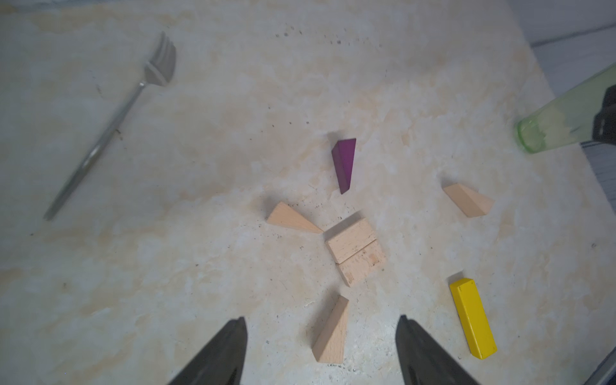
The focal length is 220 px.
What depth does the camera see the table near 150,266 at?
Somewhere near 22.0 centimetres.
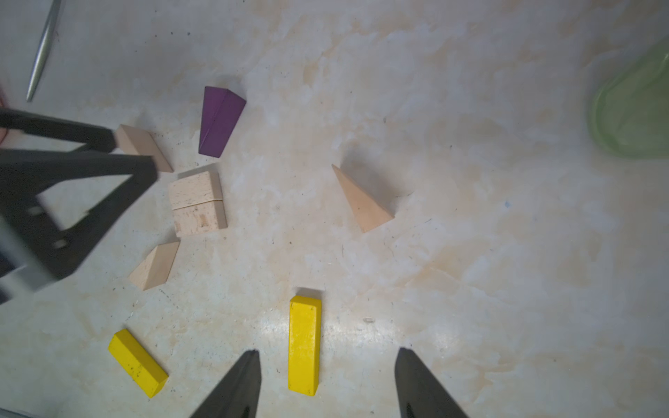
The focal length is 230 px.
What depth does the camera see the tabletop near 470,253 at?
Somewhere near 19.3 centimetres.
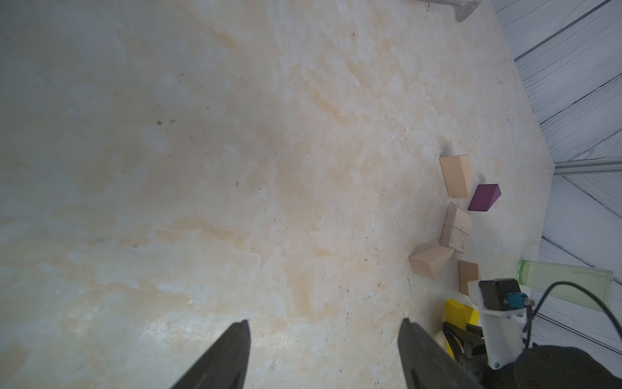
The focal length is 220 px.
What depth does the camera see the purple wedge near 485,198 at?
Somewhere near 37.1 centimetres.
